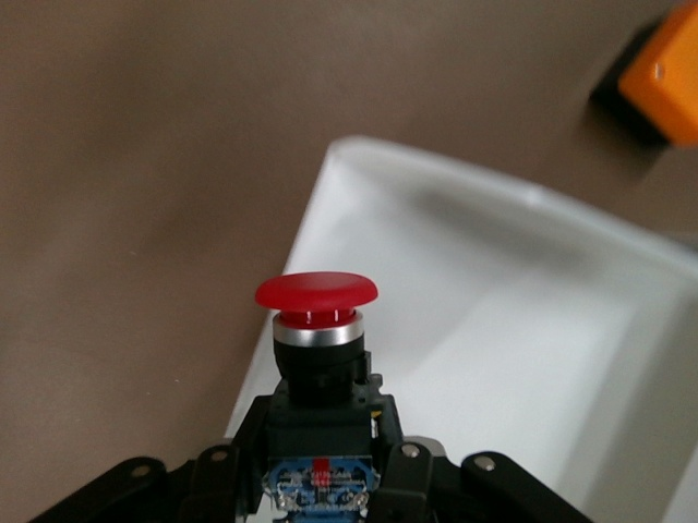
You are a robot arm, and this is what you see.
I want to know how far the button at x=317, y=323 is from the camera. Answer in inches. I'd estimate 5.0 inches.
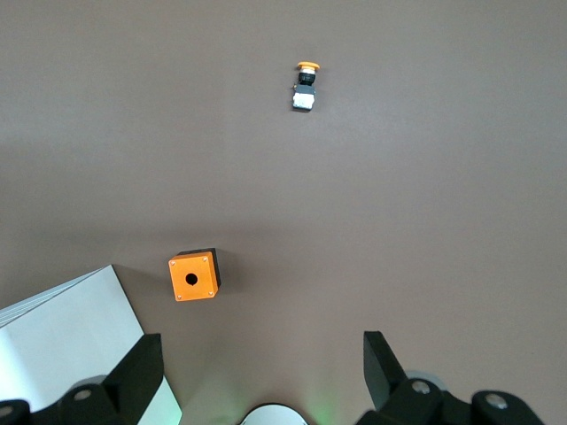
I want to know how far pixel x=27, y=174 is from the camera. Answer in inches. I'd estimate 25.7 inches.
